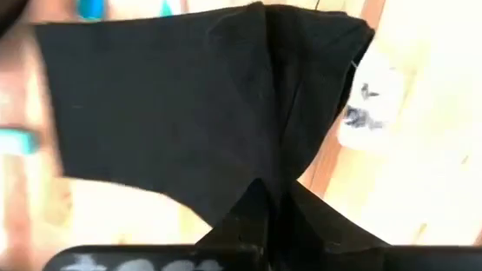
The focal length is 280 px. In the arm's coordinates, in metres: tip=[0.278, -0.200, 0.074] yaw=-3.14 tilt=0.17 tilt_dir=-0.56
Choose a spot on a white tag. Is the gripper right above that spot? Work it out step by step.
White tag: pixel (367, 105)
Spot straight below the gripper: (284, 143)
Offset right in the image: about 0.050 m
Offset up in the image: about 0.025 m
Image right, in the arm's axes = (cos(yaw), sin(yaw)) = (cos(-3.14), sin(-3.14)) = (-1.000, -0.002)
Image up, in the arm's axes = (-sin(yaw), cos(yaw)) = (0.002, -1.000)
Move = offset right * image right + offset up * image up = 0.050 * (-1.000, -0.002) + 0.025 * (0.002, -1.000) = (-0.050, -0.025) m
New position = tip + move = (0.278, -0.200) + (-0.050, -0.025) = (0.228, -0.225) m
Distance to move = sqrt((-0.050)^2 + (-0.025)^2) = 0.056 m
Lined up (within 0.02 m)? 0.056 >= 0.02, so no
